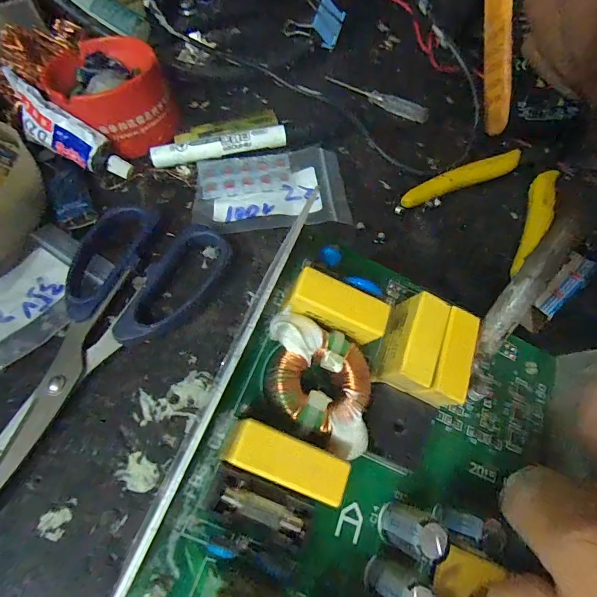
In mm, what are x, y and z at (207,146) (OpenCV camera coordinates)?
(-63, -106, 261)

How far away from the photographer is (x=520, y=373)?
131mm

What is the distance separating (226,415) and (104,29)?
33.3cm

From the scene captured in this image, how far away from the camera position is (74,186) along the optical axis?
0.840 ft

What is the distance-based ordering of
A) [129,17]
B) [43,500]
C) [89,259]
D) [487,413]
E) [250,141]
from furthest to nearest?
1. [129,17]
2. [250,141]
3. [89,259]
4. [43,500]
5. [487,413]

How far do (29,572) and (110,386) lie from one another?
0.246 feet

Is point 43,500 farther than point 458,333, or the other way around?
point 43,500

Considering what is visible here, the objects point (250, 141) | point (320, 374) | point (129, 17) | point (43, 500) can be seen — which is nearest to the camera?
point (320, 374)

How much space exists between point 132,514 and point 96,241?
15.5 centimetres

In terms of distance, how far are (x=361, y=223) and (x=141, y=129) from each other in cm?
17.1

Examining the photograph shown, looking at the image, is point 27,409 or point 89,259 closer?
point 27,409

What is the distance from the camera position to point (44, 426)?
175 mm

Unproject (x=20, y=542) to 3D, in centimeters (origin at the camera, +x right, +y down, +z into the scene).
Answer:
(-11.4, 10.0, 15.8)

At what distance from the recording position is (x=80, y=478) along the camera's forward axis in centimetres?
16.9

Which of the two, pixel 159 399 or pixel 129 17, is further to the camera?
pixel 129 17

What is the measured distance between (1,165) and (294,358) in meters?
0.252

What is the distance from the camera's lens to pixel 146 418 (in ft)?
0.589

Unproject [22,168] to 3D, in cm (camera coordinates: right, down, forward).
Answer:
(-18.2, -8.6, 24.7)

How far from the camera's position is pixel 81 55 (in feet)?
0.911

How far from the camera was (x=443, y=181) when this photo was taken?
240 millimetres

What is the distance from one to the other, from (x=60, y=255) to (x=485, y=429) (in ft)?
0.786

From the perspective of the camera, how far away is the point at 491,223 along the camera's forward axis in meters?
0.240

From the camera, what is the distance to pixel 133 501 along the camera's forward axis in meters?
0.164
